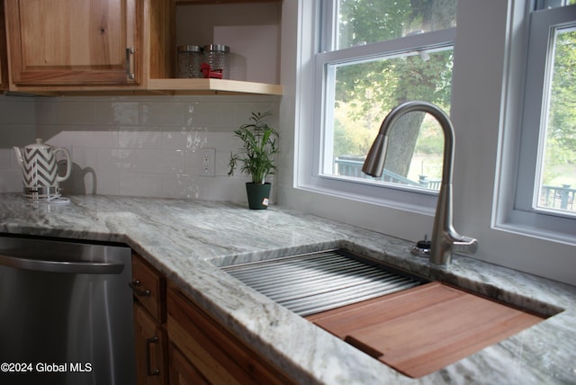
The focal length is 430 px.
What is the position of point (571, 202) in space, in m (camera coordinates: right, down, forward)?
(0.68, 0.02, 1.04)

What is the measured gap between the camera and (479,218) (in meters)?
1.13

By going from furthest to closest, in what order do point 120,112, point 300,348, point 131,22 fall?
point 120,112
point 131,22
point 300,348

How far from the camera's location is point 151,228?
4.81ft

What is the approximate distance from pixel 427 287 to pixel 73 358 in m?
1.24

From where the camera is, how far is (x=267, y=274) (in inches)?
43.6

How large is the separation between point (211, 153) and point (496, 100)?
134 centimetres

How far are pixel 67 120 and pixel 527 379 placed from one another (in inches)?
90.8

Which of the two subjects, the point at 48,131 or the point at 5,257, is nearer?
the point at 5,257

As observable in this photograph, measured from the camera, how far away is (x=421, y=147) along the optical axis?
1430 millimetres

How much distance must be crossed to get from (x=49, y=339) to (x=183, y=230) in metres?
0.64

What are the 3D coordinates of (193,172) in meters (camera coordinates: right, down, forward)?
(-0.46, -0.10, 2.12)

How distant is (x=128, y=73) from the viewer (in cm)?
175

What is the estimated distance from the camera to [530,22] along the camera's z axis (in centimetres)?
106

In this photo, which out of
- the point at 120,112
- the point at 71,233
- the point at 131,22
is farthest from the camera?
the point at 120,112

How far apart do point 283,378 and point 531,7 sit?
1033mm

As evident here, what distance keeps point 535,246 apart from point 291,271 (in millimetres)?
591

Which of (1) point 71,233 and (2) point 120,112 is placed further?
(2) point 120,112

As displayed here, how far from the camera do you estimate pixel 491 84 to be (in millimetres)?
1090

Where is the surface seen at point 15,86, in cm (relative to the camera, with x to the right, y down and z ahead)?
(-121, -47, 192)

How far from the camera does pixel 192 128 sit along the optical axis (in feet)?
6.86

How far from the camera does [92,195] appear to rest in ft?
7.26

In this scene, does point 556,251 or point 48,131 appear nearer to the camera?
point 556,251
